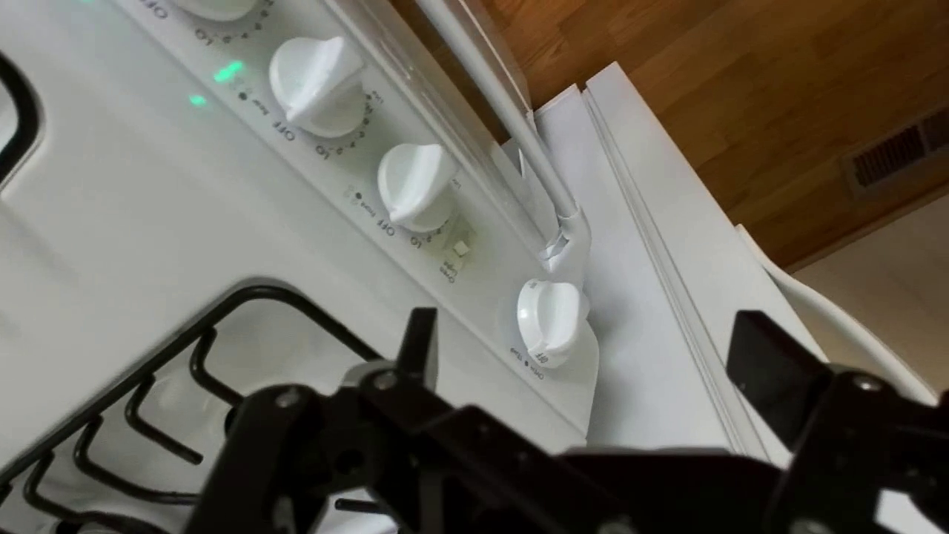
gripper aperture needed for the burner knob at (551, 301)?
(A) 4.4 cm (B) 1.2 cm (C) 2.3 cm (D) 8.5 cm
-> (A) 4.4 cm
